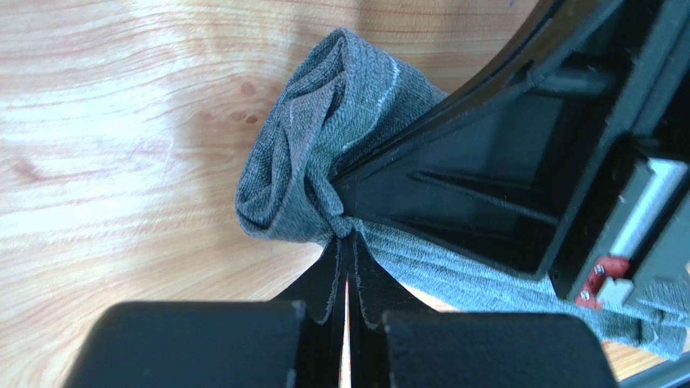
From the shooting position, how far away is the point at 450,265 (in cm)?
16.1

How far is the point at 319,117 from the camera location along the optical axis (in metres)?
0.12

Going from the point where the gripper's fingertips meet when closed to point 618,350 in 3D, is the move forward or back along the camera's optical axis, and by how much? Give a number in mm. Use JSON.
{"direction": "forward", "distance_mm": 158}

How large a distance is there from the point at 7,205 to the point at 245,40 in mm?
99

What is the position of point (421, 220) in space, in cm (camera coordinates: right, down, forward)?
(2.6, 0.9, 13.0)

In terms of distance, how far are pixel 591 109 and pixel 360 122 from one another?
2.72 inches

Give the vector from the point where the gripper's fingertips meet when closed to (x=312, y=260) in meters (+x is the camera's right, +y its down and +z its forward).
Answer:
(-0.017, 0.011, 0.017)

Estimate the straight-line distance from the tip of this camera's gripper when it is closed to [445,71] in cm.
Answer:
8.8

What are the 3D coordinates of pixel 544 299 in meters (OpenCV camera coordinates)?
(0.090, 0.047, 0.160)

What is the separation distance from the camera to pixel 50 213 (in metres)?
0.12

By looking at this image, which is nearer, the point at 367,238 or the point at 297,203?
the point at 297,203

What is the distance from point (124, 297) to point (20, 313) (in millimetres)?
34

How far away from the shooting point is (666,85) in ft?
0.26

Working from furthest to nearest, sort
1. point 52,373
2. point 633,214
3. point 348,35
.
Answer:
point 52,373
point 348,35
point 633,214

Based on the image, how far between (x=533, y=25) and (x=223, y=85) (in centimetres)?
10.5

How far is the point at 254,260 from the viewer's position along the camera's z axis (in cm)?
15.6

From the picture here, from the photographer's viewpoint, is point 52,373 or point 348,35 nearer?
point 348,35

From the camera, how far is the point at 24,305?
0.426 feet

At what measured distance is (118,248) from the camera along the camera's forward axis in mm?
135

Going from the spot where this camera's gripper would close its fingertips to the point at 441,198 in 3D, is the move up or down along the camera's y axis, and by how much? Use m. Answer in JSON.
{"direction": "up", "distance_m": 0.019}

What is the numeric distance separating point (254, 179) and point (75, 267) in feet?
0.25

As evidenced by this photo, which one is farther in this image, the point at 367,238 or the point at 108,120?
the point at 367,238

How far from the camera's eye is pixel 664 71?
0.08m

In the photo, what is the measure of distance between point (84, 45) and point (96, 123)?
0.081 ft

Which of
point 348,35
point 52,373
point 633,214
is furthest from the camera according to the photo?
point 52,373

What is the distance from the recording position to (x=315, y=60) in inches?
5.06

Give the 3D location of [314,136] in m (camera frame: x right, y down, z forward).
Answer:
(-0.012, -0.021, 0.121)
